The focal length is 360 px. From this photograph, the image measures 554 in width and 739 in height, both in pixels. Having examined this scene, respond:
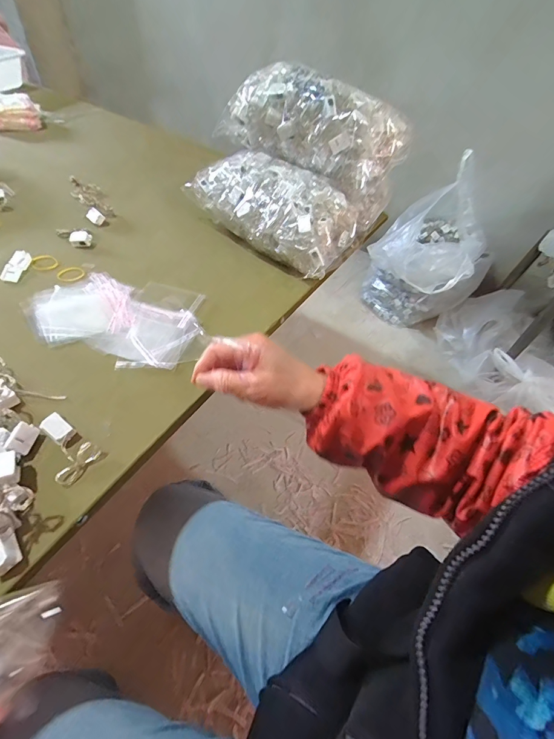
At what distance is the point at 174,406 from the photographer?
0.378 m

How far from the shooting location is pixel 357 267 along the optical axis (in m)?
1.574

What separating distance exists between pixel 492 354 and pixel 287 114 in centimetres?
85.2

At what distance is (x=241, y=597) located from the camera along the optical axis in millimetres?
358

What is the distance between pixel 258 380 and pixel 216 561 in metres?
0.204

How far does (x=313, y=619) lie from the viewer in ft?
1.136

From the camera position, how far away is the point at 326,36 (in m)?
1.193

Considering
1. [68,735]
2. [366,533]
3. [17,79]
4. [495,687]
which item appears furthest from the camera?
[17,79]

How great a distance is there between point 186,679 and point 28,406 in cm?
63.5

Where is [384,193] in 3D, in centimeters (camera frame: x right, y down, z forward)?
(18.5, -30.4, 61.5)

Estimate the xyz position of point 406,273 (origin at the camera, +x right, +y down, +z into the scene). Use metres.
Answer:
(0.420, -0.311, 1.156)

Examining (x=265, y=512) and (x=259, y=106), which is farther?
(x=265, y=512)

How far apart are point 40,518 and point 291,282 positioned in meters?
0.422

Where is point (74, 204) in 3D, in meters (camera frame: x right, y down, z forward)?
(-0.348, -0.284, 0.613)

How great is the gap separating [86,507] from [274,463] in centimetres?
65.8

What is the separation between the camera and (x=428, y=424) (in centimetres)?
31.3

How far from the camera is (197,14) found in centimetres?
150.4

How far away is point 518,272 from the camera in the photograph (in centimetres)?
114.7

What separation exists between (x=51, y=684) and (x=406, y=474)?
409mm

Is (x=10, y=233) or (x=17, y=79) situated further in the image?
(x=17, y=79)

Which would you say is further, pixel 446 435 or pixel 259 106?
pixel 259 106

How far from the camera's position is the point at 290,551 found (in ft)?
1.279

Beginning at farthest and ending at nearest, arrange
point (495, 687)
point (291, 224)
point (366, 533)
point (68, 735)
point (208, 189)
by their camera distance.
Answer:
1. point (366, 533)
2. point (208, 189)
3. point (291, 224)
4. point (68, 735)
5. point (495, 687)
